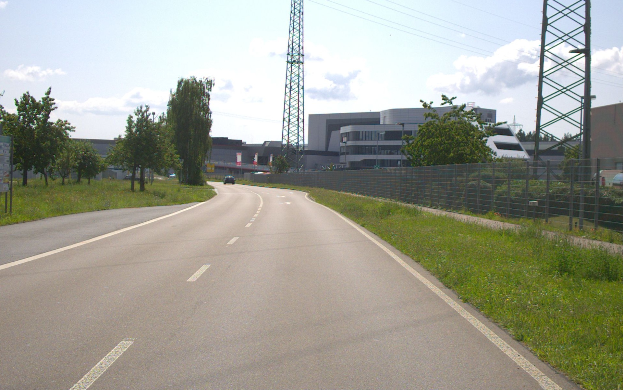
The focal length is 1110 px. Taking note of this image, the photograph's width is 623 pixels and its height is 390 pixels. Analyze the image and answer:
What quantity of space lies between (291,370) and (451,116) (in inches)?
2139

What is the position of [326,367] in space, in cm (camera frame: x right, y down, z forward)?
(14, 140, 889)

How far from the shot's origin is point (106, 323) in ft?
37.5

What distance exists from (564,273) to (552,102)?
1876 inches

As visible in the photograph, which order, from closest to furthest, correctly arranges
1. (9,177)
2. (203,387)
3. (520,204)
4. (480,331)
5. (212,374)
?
(203,387) < (212,374) < (480,331) < (9,177) < (520,204)

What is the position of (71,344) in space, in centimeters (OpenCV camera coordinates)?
(-214, 137, 998)

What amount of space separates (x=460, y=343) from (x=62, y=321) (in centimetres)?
415

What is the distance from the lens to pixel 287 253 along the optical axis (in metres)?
21.8

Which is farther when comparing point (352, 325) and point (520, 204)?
point (520, 204)

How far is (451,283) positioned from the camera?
15.7 m

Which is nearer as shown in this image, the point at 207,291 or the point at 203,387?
the point at 203,387

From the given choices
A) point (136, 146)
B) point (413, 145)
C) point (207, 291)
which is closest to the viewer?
point (207, 291)

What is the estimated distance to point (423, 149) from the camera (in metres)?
65.9

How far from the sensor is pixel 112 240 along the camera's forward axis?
25800 millimetres

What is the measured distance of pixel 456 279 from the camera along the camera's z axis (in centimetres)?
1640

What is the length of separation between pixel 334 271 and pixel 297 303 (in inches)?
184

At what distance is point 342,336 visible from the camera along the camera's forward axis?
1066 cm

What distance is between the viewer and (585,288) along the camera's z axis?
1488 cm

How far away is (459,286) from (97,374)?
25.7 feet

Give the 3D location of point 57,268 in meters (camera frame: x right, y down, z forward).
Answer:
(-4.06, 1.24, 17.88)

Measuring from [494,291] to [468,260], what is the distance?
4.88m

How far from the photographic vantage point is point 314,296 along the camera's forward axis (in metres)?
14.1

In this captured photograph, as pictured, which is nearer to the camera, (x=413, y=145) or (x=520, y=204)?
(x=520, y=204)
